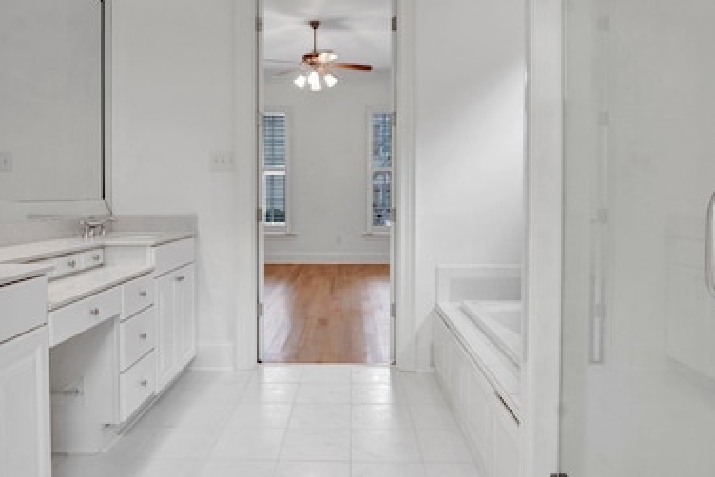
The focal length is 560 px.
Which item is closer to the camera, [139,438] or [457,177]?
[139,438]

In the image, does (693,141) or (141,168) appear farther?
(141,168)

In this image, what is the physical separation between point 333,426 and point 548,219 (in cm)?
152

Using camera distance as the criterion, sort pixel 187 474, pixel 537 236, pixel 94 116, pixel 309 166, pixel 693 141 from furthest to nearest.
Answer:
pixel 309 166
pixel 94 116
pixel 187 474
pixel 537 236
pixel 693 141

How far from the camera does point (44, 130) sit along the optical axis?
8.45 feet

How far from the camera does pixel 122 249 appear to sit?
2.64 metres

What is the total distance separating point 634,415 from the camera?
1265mm

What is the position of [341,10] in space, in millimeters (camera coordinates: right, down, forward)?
(-149, -2072, 4959)

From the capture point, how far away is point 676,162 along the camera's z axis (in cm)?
115

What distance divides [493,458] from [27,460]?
142 cm

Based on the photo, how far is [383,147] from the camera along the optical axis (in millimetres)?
7894

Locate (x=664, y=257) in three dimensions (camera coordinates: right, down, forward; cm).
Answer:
(64, 4, 119)

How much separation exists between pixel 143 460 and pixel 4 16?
1.85 metres

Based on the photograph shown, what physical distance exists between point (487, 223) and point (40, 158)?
2.33m

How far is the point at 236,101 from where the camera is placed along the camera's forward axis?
3.15m

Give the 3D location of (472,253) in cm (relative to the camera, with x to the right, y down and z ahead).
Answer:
(66, 8, 326)

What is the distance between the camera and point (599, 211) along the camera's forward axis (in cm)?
133

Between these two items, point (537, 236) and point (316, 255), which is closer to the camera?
point (537, 236)

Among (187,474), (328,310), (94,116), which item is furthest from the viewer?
(328,310)

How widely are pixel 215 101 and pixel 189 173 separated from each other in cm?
44

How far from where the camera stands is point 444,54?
315cm

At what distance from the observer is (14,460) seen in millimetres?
1505

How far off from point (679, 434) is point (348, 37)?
210 inches
